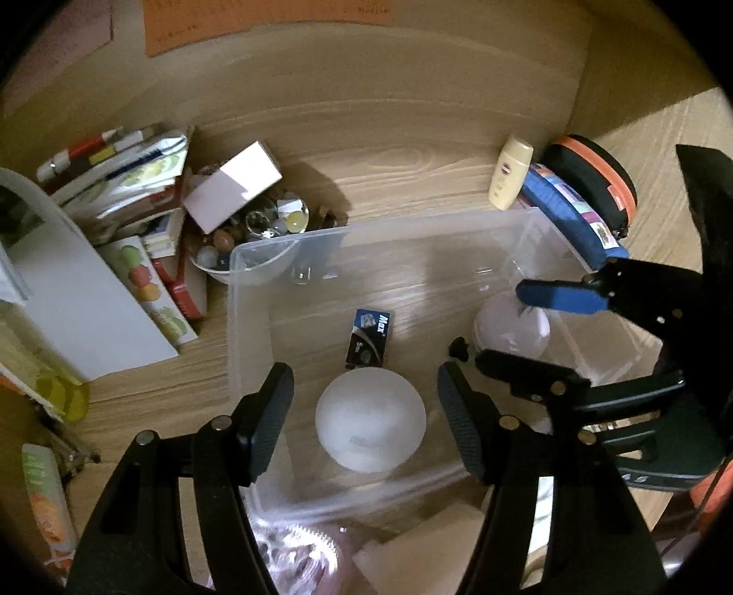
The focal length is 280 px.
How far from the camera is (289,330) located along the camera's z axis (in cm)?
21.5

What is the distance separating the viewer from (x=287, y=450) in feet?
0.526

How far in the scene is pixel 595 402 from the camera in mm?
77

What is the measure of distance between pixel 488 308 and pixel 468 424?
0.444ft

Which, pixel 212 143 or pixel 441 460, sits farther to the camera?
pixel 212 143

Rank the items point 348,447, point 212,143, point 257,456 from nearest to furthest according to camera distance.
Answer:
point 257,456 → point 348,447 → point 212,143

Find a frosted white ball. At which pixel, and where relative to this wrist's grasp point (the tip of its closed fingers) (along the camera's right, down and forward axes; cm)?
(371,421), offset (0.3, 3.0, 0.6)

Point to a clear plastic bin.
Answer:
[369, 229]

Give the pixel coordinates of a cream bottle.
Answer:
(509,172)

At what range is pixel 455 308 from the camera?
23.7cm

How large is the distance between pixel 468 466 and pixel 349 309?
0.171m

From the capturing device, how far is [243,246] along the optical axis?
6.61 inches

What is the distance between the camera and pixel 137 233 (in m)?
0.129

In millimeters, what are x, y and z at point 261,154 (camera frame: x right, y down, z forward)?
(-71, -95, 164)

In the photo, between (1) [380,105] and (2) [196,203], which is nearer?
(2) [196,203]

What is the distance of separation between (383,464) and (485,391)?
10.0cm

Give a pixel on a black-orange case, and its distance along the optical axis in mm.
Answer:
(596, 183), 242 mm

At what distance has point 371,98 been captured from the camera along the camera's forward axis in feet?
0.711

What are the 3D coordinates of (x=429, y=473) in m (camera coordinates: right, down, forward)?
(0.042, 0.117, 0.155)

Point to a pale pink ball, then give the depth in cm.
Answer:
(509, 330), 17.8 cm

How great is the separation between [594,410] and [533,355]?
0.102 metres

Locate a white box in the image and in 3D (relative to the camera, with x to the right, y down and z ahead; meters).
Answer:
[234, 188], at (-0.092, -0.075, 0.170)

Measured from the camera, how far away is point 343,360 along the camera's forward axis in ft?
0.668
